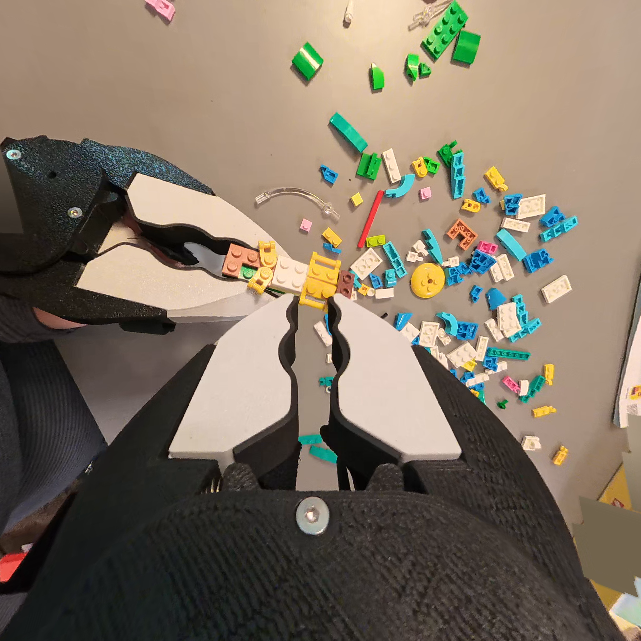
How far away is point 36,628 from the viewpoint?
0.041m

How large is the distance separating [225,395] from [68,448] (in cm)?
30.2

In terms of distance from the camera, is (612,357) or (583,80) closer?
(583,80)

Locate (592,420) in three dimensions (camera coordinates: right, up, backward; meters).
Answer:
(0.307, -0.113, -0.337)

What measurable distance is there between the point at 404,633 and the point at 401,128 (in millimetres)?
271

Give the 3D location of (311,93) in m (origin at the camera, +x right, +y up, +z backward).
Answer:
(-0.007, 0.168, -0.210)

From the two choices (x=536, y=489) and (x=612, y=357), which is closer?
(x=536, y=489)

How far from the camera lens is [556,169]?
0.813 ft

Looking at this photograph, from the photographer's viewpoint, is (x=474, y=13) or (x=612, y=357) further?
(x=612, y=357)

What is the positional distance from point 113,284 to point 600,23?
38.1 cm

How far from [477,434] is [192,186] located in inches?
6.47

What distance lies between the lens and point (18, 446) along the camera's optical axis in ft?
0.689

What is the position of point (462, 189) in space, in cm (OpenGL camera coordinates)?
(11.6, 10.9, -23.9)

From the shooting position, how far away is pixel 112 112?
199mm

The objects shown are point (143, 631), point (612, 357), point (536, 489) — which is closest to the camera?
point (143, 631)

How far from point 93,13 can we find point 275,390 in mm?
279

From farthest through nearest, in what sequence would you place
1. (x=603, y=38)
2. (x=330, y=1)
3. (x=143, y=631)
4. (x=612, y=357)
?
(x=612, y=357) → (x=603, y=38) → (x=330, y=1) → (x=143, y=631)

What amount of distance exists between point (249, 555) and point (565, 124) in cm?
34.7

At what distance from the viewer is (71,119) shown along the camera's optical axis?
7.78 inches

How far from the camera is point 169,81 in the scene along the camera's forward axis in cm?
19.8

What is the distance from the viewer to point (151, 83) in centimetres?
19.7

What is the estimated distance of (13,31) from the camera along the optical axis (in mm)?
180

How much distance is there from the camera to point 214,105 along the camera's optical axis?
0.205 metres
